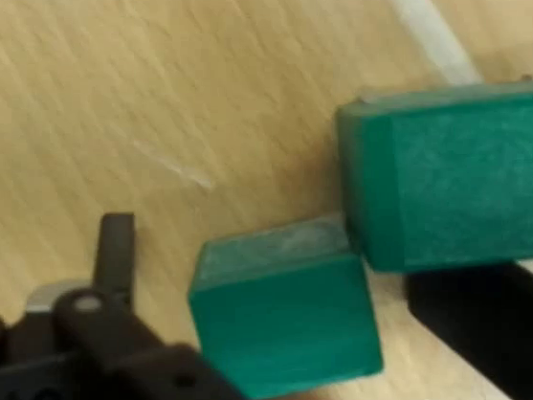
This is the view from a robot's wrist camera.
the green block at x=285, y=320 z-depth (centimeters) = 12.9
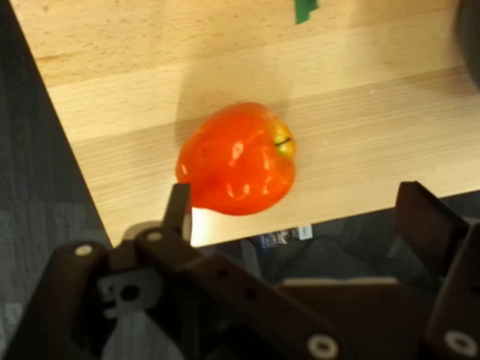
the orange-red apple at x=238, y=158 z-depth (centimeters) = 22.8
